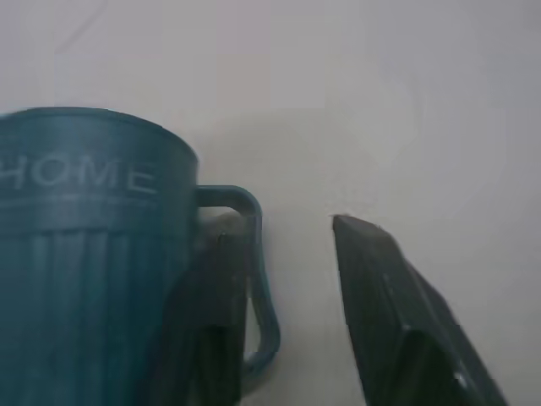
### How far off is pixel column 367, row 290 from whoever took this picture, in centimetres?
7.1 centimetres

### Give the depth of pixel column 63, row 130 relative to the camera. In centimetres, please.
8.0 centimetres

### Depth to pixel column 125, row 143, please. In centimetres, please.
8.7 centimetres

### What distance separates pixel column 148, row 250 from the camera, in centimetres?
8.3 centimetres

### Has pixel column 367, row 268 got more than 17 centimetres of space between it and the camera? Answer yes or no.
No

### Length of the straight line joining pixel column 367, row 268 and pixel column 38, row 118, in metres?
0.083 metres

